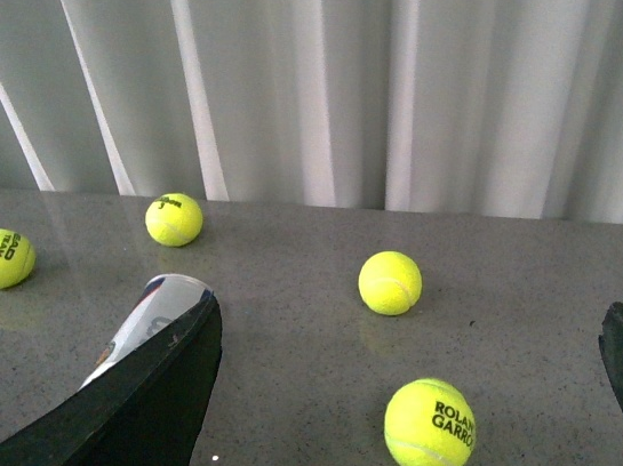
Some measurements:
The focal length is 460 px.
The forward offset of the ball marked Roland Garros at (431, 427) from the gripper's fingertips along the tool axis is 4 in.
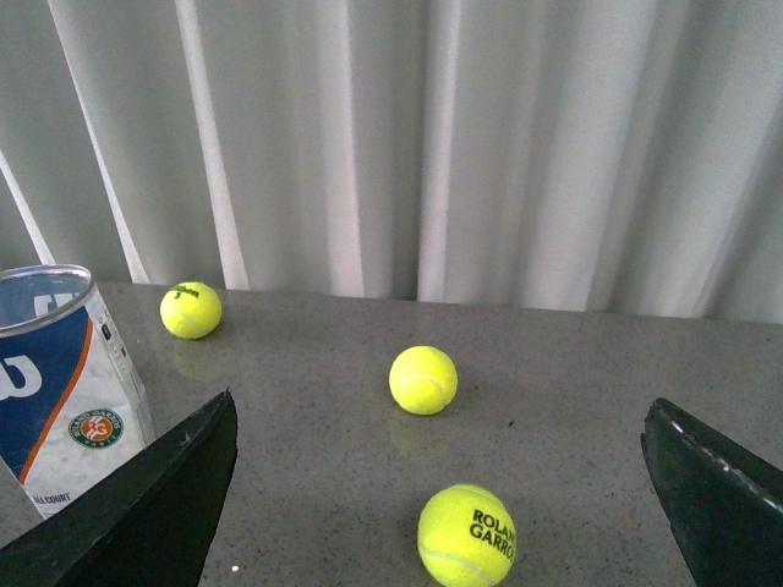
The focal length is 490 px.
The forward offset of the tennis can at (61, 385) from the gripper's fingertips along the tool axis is 5 in.
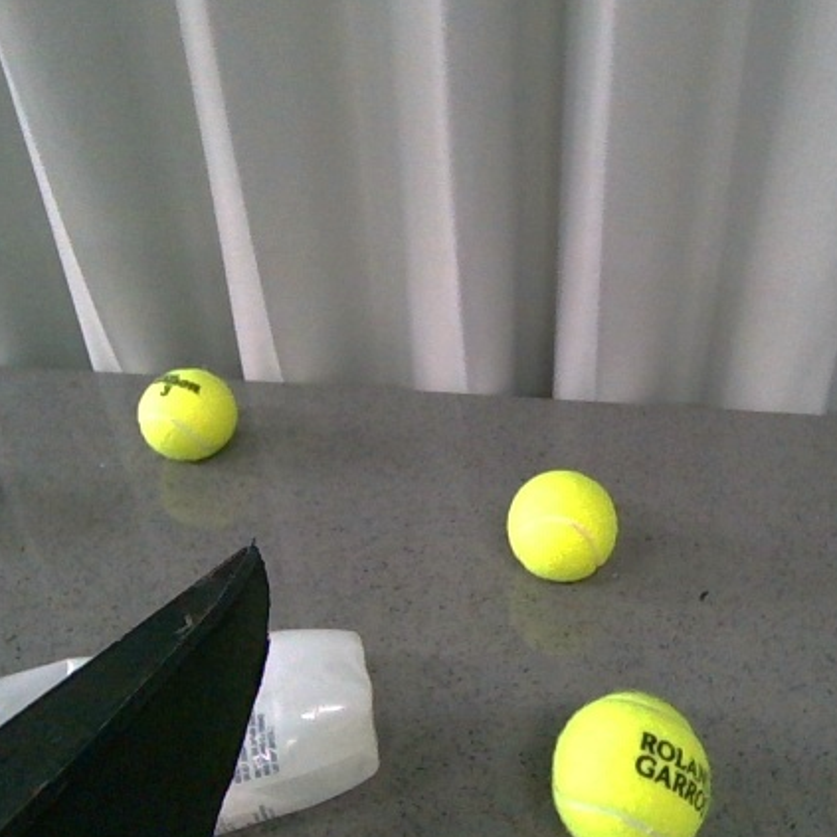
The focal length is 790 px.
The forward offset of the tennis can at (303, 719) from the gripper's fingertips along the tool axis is 6 in.
